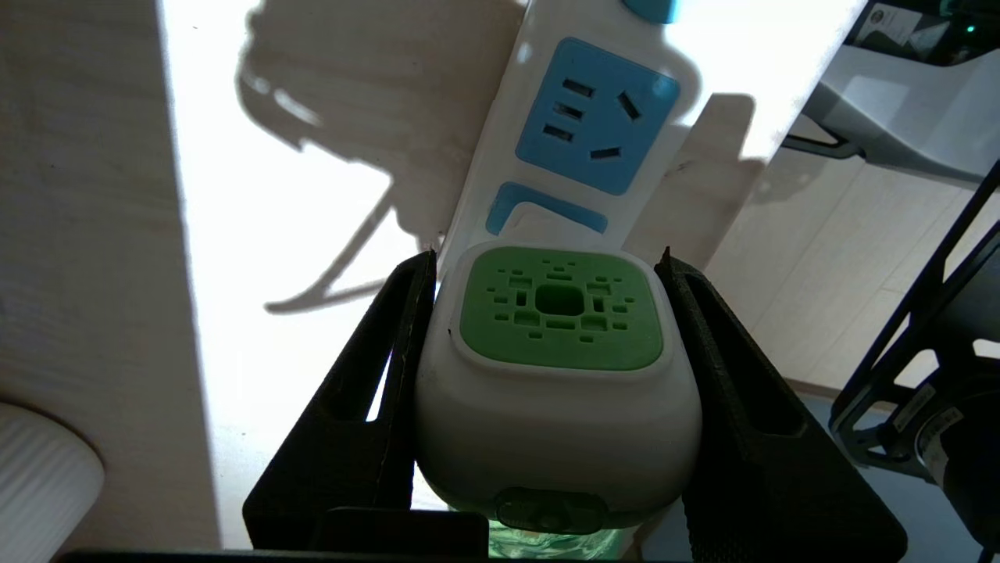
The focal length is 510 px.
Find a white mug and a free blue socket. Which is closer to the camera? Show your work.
White mug: at (40, 469), depth ~ 25.8 cm
Free blue socket: at (597, 118), depth ~ 16.0 cm
Compare the depths: 16.0 < 25.8
Closer: free blue socket
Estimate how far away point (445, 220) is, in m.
0.189
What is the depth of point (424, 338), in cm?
9.9
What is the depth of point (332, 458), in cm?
7.1
